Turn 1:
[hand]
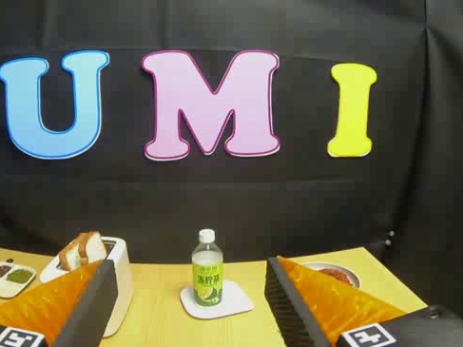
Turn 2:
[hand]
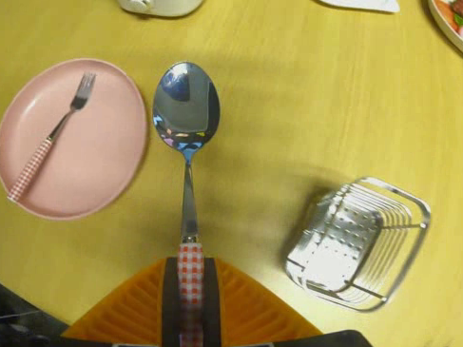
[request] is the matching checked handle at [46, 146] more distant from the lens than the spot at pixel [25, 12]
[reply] no
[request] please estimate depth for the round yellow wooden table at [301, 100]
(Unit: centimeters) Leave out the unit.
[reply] 32.8
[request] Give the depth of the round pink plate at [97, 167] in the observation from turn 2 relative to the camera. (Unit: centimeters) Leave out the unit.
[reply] 31.2
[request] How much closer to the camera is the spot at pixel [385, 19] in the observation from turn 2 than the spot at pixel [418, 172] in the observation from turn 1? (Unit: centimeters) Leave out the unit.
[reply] 57.8
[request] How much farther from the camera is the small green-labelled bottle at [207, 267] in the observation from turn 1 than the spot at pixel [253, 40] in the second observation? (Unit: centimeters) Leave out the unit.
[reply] 22.1
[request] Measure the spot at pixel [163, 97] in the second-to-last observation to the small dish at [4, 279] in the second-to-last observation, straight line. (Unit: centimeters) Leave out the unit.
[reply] 71.9
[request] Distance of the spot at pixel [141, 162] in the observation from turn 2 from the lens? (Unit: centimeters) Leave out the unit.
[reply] 31.5
